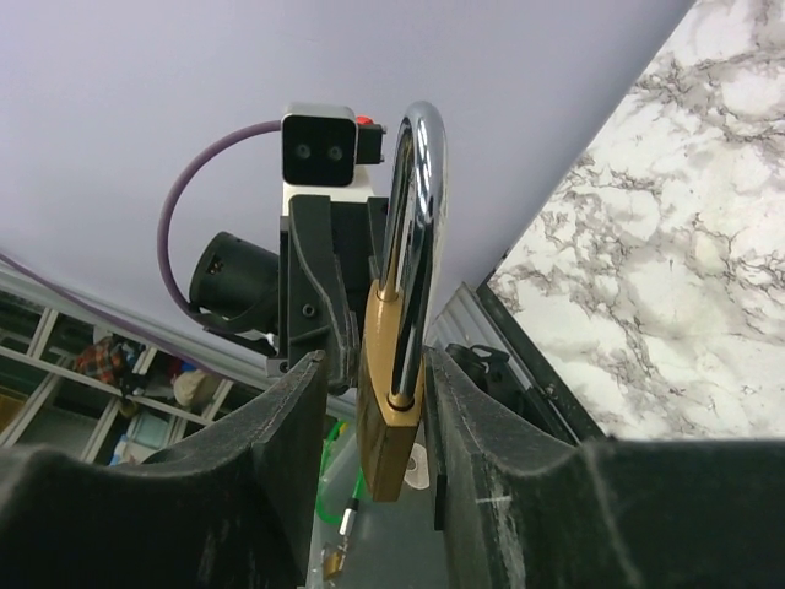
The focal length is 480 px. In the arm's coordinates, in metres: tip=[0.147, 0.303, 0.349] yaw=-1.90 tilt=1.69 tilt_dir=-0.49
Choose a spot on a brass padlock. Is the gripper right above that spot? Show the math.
Brass padlock: at (390, 387)
Going straight down, the gripper lands at: (377, 360)
Offset right in the picture ≈ 0.002 m
Offset up in the picture ≈ -0.009 m
Picture right, in the arm's axes = (cos(yaw), sin(yaw)) = (cos(-1.90), sin(-1.90)) = (-0.323, -0.946)
Picture up, in the arm's axes = (-sin(yaw), cos(yaw)) = (0.946, -0.323)
Move = offset right * picture right + offset up * picture up = 0.002 * (-0.323, -0.946) + (-0.009) * (0.946, -0.323) = (-0.009, 0.001) m
Target = tip + move = (0.147, 0.303) + (-0.009, 0.001) = (0.138, 0.304) m
Distance to move = sqrt((-0.009)^2 + 0.001^2) = 0.009 m
Lined up (within 0.02 m)? 0.009 < 0.02, so yes
